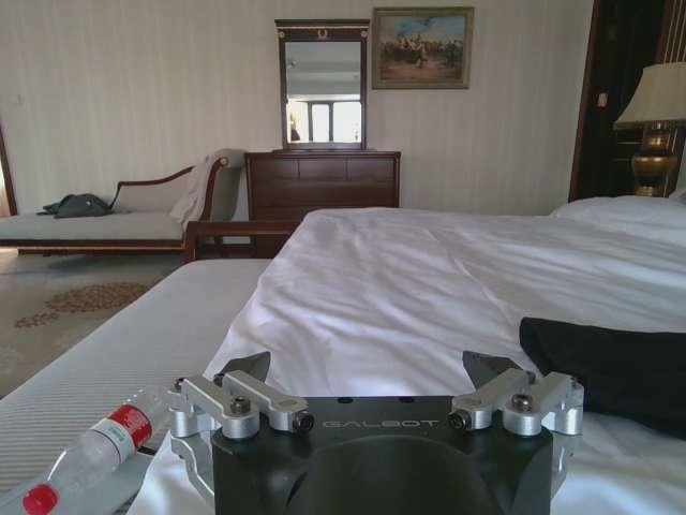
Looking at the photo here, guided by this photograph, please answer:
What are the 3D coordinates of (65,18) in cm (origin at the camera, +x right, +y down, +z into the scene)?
(-220.7, -193.6, 331.6)

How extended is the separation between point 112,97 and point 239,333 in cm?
369.2

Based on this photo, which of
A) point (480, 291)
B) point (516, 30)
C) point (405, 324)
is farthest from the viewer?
point (516, 30)

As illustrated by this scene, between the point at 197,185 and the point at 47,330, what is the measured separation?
1.36 metres

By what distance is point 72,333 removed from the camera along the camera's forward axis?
6.860 ft

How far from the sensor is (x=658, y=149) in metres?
2.36

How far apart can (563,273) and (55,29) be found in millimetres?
4145

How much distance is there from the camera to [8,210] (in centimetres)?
374.1

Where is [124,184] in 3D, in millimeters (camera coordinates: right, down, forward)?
(-1858, -673, 3548)

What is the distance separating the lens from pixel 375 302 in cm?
68.9

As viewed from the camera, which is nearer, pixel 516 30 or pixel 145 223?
pixel 145 223

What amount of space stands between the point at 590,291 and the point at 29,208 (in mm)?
4355

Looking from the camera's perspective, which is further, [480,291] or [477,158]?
[477,158]

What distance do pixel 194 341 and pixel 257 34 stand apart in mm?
3150

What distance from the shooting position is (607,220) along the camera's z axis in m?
1.49

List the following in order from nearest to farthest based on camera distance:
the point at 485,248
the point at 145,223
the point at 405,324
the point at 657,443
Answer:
the point at 657,443 → the point at 405,324 → the point at 485,248 → the point at 145,223

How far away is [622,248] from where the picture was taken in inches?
38.99

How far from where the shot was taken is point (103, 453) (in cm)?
51.9

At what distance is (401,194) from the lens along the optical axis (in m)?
3.69

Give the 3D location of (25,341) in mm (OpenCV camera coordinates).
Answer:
(-1523, 370, 1996)

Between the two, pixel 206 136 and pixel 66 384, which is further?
pixel 206 136

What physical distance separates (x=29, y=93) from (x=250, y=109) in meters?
1.81

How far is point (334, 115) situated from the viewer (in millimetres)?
3480
